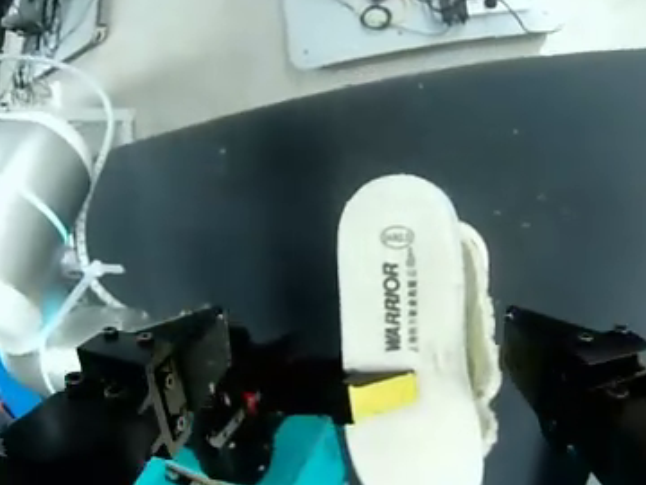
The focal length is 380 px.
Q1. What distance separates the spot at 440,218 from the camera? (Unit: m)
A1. ~0.182 m.

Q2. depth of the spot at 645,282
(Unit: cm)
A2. ~29.1 cm.

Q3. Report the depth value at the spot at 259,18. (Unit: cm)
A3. ~108.6 cm.

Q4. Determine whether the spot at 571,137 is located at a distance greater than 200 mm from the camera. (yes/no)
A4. Yes.

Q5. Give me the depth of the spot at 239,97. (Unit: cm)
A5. ~117.3 cm.

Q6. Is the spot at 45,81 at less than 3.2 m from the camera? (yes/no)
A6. Yes.

